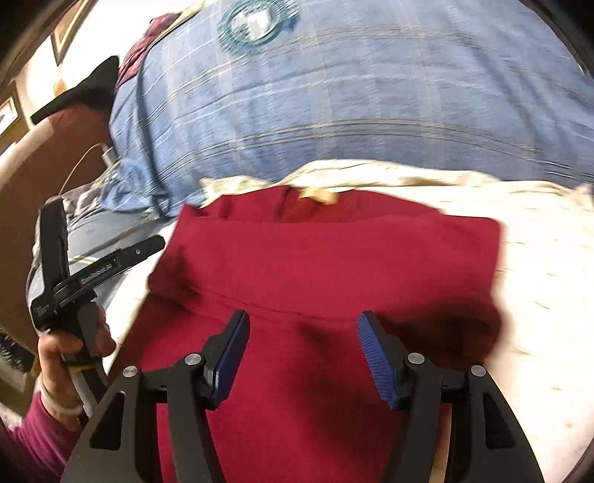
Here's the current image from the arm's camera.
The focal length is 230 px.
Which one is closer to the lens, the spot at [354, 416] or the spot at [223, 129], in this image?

Looks like the spot at [354, 416].

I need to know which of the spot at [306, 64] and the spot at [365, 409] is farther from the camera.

That would be the spot at [306, 64].

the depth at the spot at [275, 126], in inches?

Looks like 12.8 inches.

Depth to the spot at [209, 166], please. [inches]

The camera is 15.5 inches from the spot at [209, 166].

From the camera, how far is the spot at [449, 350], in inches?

5.1 inches or so.

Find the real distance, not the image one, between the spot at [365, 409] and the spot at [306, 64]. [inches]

Around 16.2 inches.

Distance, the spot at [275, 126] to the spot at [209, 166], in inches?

Estimated: 6.2 inches.

